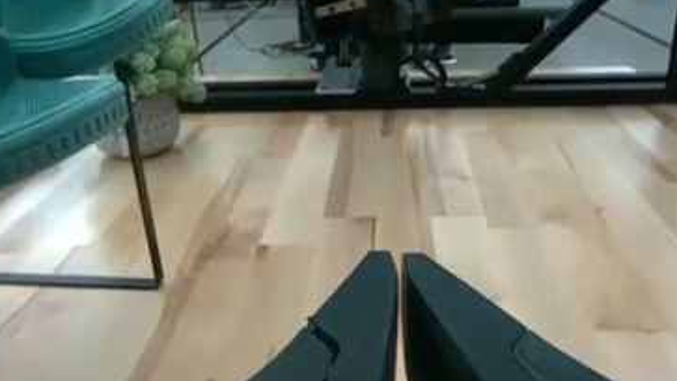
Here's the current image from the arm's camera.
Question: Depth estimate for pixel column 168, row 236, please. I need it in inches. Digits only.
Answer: 15.7

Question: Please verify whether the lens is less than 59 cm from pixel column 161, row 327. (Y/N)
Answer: Y.

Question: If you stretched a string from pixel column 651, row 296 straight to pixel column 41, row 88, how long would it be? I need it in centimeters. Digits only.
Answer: 30.8

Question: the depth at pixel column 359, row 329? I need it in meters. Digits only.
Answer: 0.075

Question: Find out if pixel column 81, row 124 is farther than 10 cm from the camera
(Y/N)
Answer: Y.

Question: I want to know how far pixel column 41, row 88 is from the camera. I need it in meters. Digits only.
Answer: 0.243

